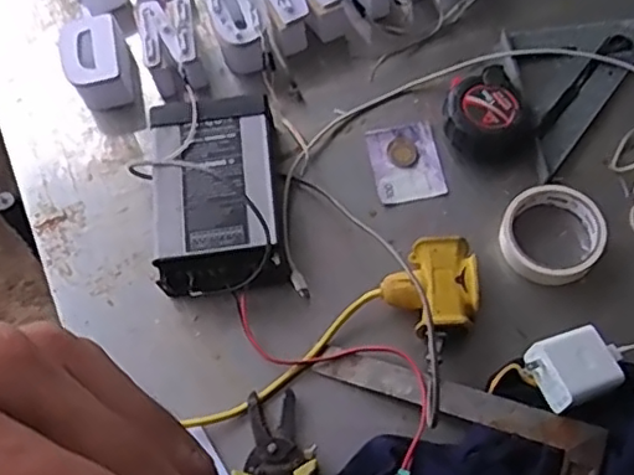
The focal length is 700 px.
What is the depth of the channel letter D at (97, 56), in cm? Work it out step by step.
Endpoints: (84, 15), (111, 110)
Actual size ≈ 9.9 cm
Size in pixels = √((111 − 84)² + (110 − 15)²) = 99 px
Distance from the camera = focal length × actual size ÷ size in pixels = 700 × 9.9 ÷ 99 = 70.0 cm
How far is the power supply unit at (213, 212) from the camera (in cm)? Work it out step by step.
Endpoints: (215, 98), (215, 291)
Actual size ≈ 17.5 cm
Size in pixels = 291 − 98 = 193 px
Distance from the camera = focal length × actual size ÷ size in pixels = 700 × 17.5 ÷ 193 = 63.5 cm
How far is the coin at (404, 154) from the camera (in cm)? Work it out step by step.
Endpoints: (386, 152), (418, 152)
Actual size ≈ 3.1 cm
Size in pixels = 418 − 386 = 32 px
Distance from the camera = focal length × actual size ÷ size in pixels = 700 × 3.1 ÷ 32 = 67.8 cm
